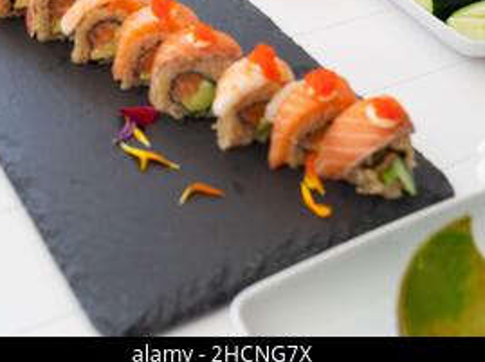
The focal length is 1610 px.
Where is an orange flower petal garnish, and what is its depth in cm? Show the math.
Pixel: (148, 157)
Edges: (119, 146), (179, 168)
Span in pixels = √((179 − 119)² + (168 − 146)²) = 64 px
Actual span ≈ 3.8 cm
Depth = focal length × actual span ÷ span in pixels = 1610 × 3.8 ÷ 64 = 95.6 cm
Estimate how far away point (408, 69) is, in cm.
104.9
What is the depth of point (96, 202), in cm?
93.6
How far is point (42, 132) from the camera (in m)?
0.981
